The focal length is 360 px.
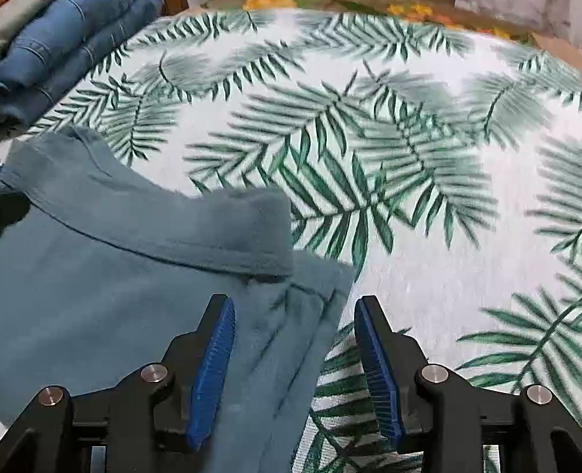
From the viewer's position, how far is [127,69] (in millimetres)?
333

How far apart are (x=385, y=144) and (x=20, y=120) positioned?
0.33m

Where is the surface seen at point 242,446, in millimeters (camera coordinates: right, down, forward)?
(-17, 75, 120)

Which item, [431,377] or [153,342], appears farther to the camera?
[153,342]

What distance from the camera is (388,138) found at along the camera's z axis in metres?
0.22

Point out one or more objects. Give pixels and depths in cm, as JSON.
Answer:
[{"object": "palm-leaf sheet", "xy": [414, 166], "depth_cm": 20.7}]

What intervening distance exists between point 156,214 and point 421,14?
1.38 metres

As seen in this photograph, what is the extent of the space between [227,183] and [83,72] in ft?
0.87

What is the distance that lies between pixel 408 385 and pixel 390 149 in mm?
166

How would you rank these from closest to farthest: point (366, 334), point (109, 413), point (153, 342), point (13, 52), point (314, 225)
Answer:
point (109, 413)
point (366, 334)
point (153, 342)
point (314, 225)
point (13, 52)

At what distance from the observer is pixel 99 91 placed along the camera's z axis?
31.0 cm

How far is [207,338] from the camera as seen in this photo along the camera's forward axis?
9.9 cm

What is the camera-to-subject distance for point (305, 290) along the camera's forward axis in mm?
160

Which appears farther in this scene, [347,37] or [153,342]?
[347,37]

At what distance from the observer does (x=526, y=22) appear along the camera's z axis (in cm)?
151.4

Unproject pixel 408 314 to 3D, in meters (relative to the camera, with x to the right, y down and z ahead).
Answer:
(0.050, 0.033, 0.155)

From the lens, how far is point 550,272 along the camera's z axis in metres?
0.16

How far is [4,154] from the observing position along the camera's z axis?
274 millimetres
